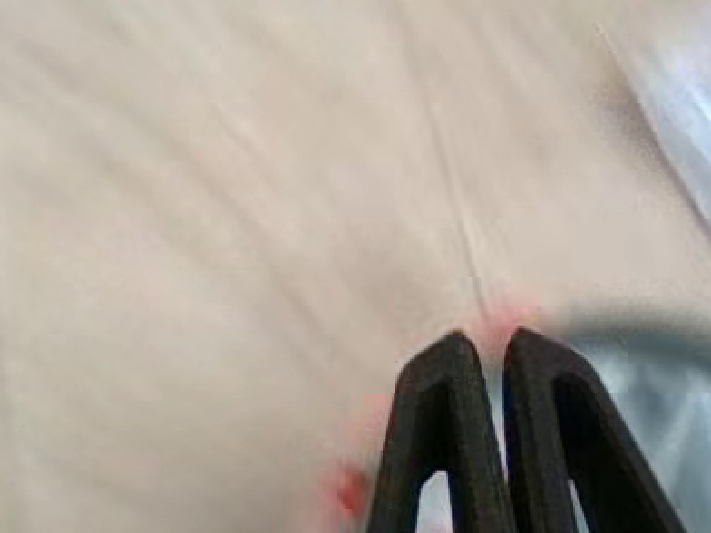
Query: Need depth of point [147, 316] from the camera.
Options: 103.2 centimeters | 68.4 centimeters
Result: 68.4 centimeters
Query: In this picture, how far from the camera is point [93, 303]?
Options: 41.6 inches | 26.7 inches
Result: 26.7 inches
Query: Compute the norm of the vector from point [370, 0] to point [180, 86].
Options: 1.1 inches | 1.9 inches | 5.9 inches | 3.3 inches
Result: 5.9 inches
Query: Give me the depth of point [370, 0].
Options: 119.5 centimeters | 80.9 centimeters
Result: 80.9 centimeters
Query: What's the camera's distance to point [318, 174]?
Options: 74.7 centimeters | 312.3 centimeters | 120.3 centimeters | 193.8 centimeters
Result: 74.7 centimeters
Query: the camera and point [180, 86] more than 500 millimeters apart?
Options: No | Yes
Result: Yes
